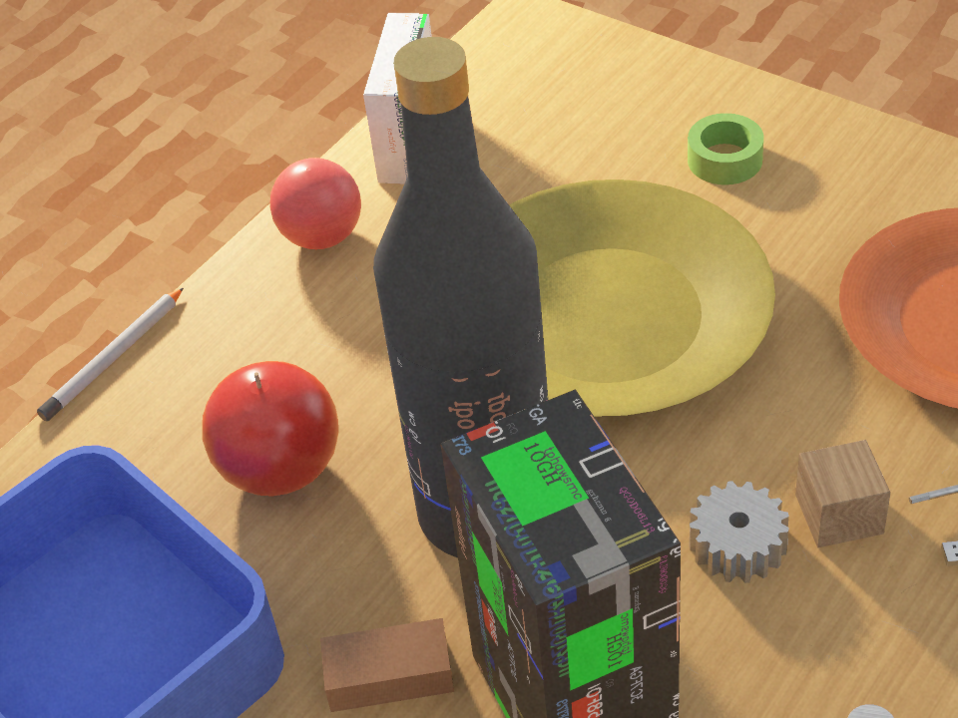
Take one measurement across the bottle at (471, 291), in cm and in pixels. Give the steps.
Actual size ~ 7.3 cm
Edges: (381, 307), (538, 280)
Size in the image = sqrt((538 - 381)**2 + (307 - 280)**2) = 159 px
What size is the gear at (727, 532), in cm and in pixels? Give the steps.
Actual size ~ 5.0 cm
Edges: (690, 532), (787, 532)
Size in the image = 787 - 690 = 97 px
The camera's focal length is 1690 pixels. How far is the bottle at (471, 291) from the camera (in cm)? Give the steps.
Depth = focal length * actual size / size in the image = 1690 * 7.3 / 159 = 77.6 cm
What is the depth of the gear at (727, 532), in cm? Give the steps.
Depth = focal length * actual size / size in the image = 1690 * 5.0 / 97 = 87.1 cm
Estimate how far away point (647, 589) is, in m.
0.695
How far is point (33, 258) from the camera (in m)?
2.241
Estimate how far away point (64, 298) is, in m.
2.185
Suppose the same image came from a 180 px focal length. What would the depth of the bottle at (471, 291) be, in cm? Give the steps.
Depth = focal length * actual size / size in the image = 180 * 7.3 / 159 = 8.3 cm
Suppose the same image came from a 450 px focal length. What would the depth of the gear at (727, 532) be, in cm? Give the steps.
Depth = focal length * actual size / size in the image = 450 * 5.0 / 97 = 23.2 cm
